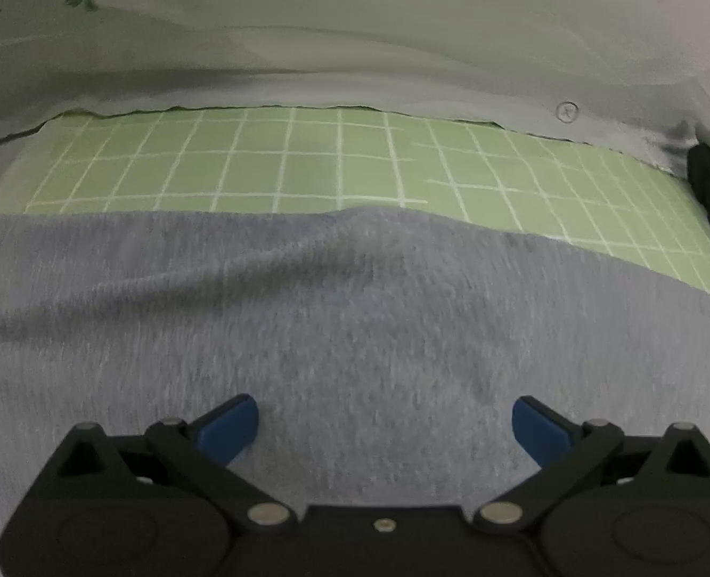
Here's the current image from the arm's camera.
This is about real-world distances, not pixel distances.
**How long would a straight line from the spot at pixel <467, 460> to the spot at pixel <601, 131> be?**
15.0 inches

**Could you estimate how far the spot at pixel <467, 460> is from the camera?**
5.6 inches

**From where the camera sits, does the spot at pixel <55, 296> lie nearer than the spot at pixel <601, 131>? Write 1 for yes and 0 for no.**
1

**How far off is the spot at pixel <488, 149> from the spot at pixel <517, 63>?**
3.6 inches

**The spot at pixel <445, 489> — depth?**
5.2 inches

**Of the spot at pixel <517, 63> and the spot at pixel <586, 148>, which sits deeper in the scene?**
the spot at pixel <586, 148>

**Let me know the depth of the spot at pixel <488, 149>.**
11.5 inches

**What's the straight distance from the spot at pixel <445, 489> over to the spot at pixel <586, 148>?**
14.1 inches

